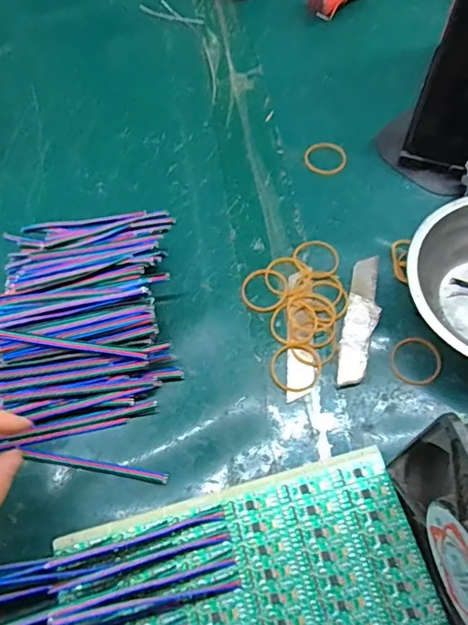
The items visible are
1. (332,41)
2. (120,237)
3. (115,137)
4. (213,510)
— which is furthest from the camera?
(332,41)

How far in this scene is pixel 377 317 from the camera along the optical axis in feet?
1.10

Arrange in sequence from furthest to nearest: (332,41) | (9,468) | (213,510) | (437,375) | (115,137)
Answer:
(332,41) > (115,137) > (437,375) > (213,510) > (9,468)

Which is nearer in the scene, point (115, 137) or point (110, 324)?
point (110, 324)

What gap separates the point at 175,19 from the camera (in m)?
0.51

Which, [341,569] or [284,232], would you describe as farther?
[284,232]

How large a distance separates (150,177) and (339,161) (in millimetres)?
157

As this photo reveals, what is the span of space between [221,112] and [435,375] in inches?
11.29

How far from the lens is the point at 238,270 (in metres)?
0.37

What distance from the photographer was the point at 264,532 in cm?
27.9

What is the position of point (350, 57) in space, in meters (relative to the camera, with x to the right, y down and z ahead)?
(0.112, -0.245, 0.476)

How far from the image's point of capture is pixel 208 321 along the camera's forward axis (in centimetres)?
35.0

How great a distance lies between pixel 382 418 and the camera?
312 millimetres

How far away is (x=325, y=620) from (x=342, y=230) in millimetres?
254

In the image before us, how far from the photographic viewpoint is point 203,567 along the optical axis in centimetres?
27.3

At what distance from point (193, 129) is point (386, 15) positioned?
242mm

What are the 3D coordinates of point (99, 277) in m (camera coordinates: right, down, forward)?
(-0.093, -0.024, 0.344)

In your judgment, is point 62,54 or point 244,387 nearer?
point 244,387

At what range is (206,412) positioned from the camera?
12.53 inches

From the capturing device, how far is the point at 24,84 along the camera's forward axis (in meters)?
0.47

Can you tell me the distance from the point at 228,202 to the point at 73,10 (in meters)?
0.32

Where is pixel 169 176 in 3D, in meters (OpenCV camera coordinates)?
(-0.054, -0.113, 0.414)

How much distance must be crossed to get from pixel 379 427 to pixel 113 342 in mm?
176
